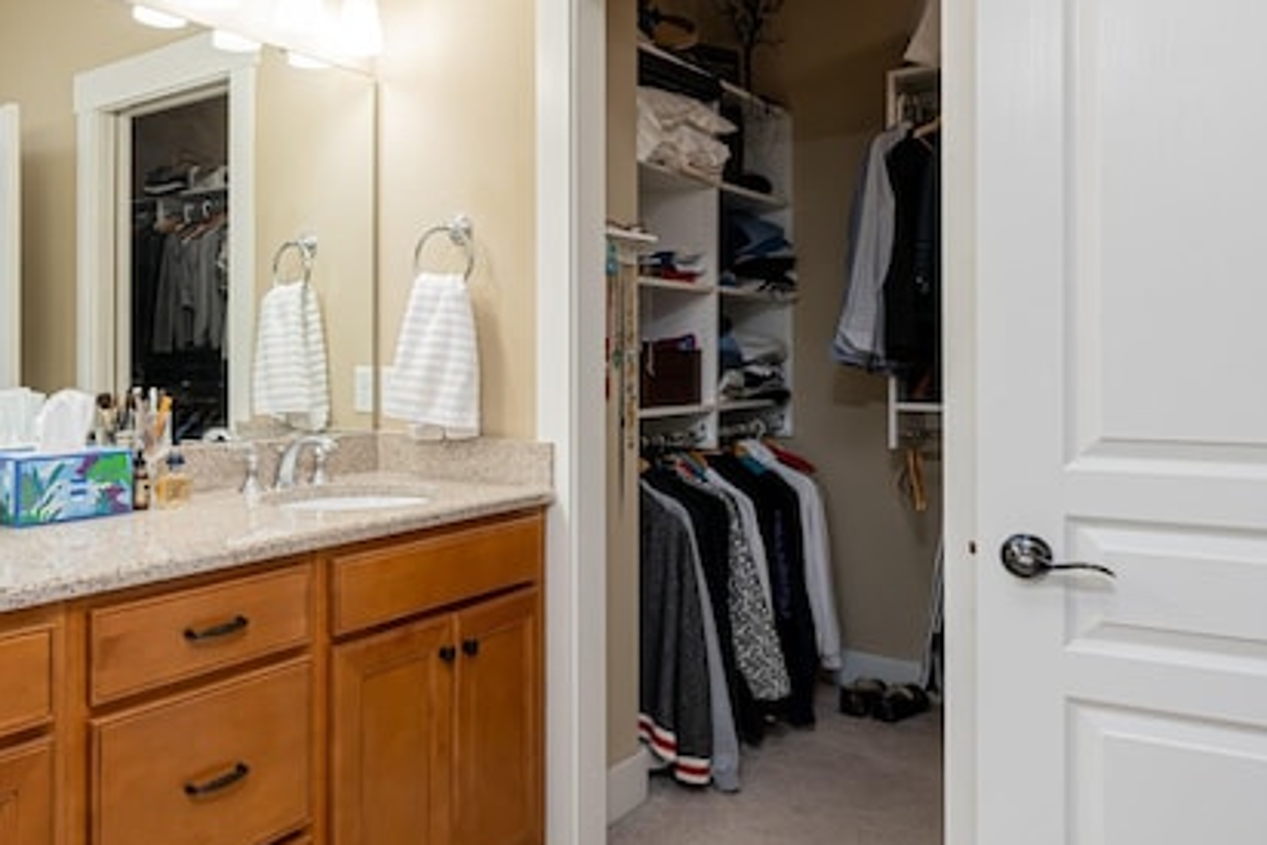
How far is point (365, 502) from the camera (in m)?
2.19
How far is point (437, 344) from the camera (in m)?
2.31
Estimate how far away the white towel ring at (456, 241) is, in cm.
240.1
